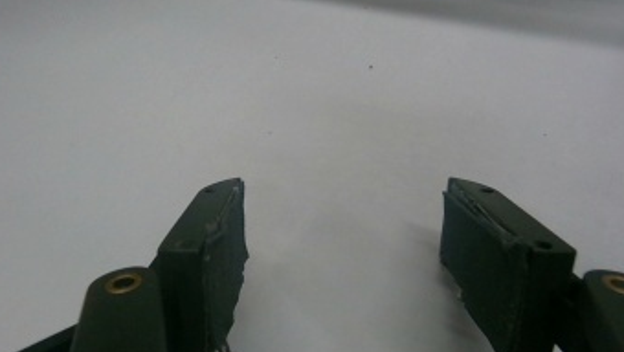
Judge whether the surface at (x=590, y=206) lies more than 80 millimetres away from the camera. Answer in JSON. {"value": true}
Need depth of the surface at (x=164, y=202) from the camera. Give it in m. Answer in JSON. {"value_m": 0.138}
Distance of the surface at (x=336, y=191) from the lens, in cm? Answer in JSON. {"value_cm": 13.0}
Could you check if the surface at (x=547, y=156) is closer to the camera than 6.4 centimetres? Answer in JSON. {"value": false}
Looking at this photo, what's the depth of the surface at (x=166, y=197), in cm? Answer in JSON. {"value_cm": 13.9}
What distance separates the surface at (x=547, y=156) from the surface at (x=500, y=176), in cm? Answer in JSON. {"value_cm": 1.7}
